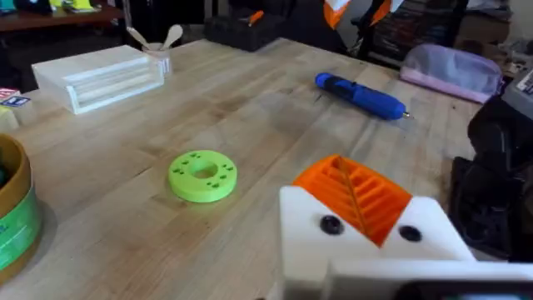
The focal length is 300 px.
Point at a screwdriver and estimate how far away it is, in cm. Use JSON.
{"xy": [359, 94], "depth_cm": 64.0}
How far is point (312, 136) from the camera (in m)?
0.549
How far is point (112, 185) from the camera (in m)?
0.397
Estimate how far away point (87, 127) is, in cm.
49.3
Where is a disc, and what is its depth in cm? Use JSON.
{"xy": [202, 174], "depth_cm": 41.9}
